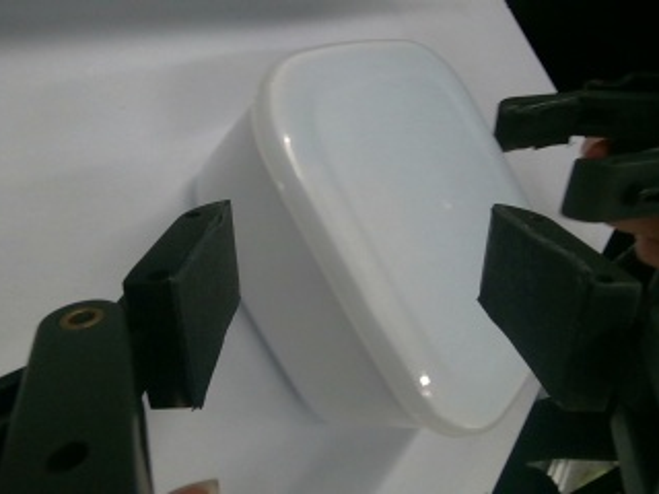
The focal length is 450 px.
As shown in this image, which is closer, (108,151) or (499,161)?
(108,151)

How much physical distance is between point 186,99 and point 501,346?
0.485 ft

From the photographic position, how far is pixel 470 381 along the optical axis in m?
0.128

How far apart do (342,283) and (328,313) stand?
0.021 metres

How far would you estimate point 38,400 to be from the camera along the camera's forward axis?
5.1cm

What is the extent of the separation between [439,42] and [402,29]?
0.046 meters

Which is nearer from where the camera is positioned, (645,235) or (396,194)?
(396,194)

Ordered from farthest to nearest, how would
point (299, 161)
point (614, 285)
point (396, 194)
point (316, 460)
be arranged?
point (316, 460) → point (396, 194) → point (299, 161) → point (614, 285)

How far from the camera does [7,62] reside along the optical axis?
138 mm

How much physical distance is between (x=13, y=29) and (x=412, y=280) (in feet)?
0.489

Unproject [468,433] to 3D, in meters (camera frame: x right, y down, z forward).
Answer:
(0.038, 0.051, 0.123)

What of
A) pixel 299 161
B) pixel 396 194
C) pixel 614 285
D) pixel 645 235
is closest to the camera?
pixel 614 285

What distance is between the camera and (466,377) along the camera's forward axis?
0.127 meters

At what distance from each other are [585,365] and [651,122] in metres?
0.175

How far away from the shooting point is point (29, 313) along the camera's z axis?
0.121 metres

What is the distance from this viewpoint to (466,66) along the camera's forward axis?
1.156 feet

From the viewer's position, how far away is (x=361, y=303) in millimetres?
113

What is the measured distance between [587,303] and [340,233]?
0.058 m

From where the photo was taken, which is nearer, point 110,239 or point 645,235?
point 110,239

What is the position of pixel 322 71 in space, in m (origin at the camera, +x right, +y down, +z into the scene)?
(-0.002, -0.051, 0.128)

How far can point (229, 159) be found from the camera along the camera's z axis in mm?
140

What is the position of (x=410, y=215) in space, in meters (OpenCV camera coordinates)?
(0.025, -0.010, 0.134)

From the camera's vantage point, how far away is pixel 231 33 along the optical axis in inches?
7.99
